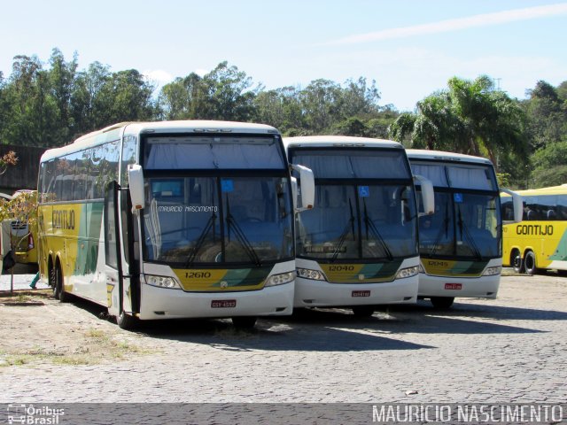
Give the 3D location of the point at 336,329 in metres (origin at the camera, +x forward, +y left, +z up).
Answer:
(14.83, -0.87, -1.93)

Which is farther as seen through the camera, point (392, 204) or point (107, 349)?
point (392, 204)

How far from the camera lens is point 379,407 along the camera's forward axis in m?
8.17

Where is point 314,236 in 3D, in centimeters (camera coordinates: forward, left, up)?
(1549, -53, -42)

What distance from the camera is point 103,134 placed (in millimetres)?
16188

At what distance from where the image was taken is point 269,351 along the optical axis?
12.0 meters

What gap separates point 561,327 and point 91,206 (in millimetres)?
8468

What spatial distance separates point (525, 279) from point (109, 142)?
19.5 m

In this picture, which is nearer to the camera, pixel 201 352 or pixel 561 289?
pixel 201 352

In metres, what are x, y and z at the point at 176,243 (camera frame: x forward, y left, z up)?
(13.29, 1.57, -0.45)

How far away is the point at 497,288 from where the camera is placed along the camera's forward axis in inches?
721

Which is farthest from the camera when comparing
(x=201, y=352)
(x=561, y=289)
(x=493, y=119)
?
(x=493, y=119)

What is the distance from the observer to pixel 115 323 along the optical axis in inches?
613

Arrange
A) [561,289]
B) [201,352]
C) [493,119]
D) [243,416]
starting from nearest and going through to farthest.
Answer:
1. [243,416]
2. [201,352]
3. [561,289]
4. [493,119]

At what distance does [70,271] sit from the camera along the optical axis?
18.4 m

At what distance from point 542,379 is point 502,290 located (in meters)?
15.5

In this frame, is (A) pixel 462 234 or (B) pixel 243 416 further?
(A) pixel 462 234

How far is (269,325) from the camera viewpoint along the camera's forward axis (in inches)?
612

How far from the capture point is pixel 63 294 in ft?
62.8

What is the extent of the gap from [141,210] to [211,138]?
5.18 ft

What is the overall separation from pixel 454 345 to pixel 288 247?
3007mm

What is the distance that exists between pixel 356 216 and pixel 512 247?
21542 millimetres

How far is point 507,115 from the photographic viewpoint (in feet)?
132
